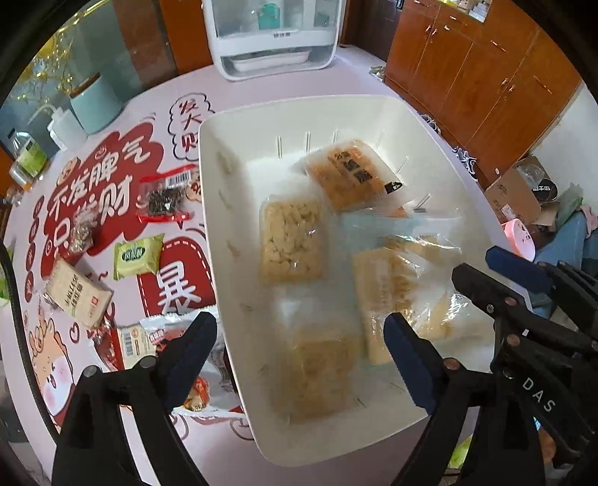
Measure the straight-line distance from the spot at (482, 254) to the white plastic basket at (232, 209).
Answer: About 26 cm.
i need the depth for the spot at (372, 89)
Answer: About 35 cm.
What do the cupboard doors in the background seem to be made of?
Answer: They seem to be made of reddish-brown wood.
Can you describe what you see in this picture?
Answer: A white plastic basket holding several clear-wrapped, pale yellow and golden food items sits on a pink tablecloth with red and white Chinese lettering, with more packaged snacks to its left and black gripper parts in the foreground.
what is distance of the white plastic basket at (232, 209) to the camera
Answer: About 24 cm.
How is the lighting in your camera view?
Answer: Fairly bright and even indoor light.
